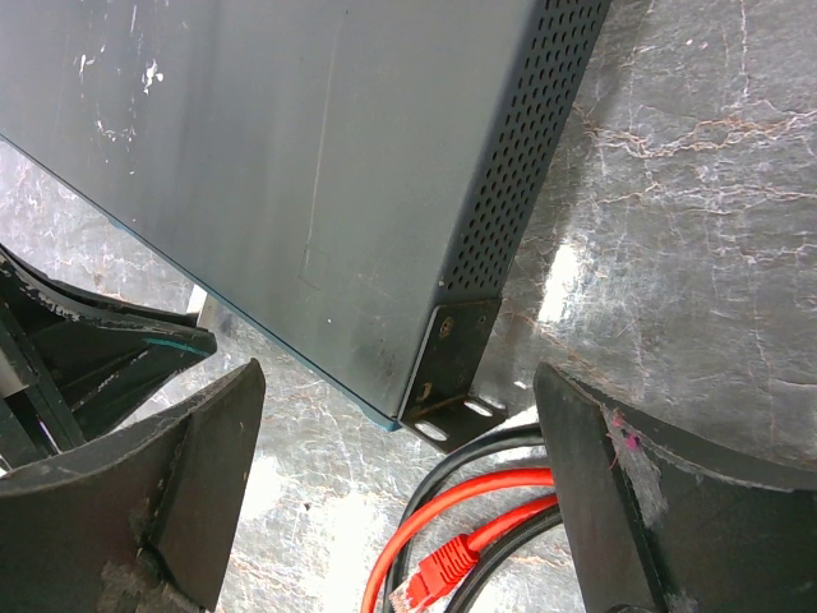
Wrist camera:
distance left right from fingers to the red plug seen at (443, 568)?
It's 1.6 centimetres right.
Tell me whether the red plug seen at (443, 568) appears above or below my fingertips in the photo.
In the photo, the red plug seen at (443, 568) is below the fingertips.
